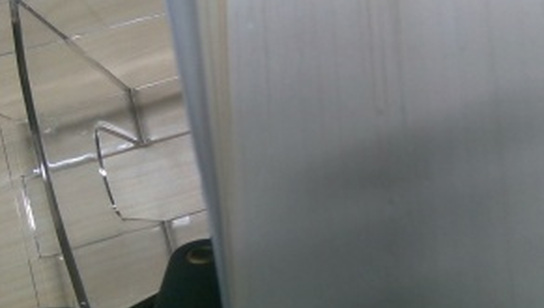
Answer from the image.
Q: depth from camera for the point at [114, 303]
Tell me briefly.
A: About 277 millimetres from the camera.
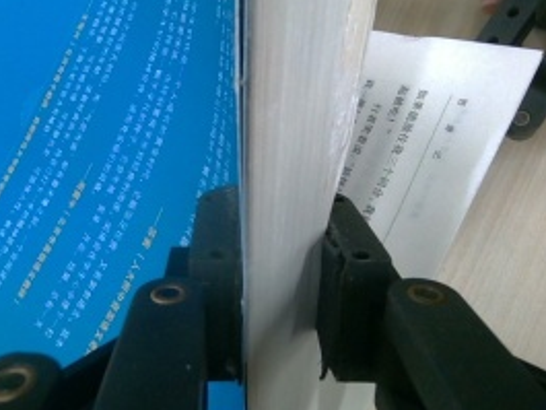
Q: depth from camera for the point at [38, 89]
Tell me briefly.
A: About 211 millimetres from the camera.
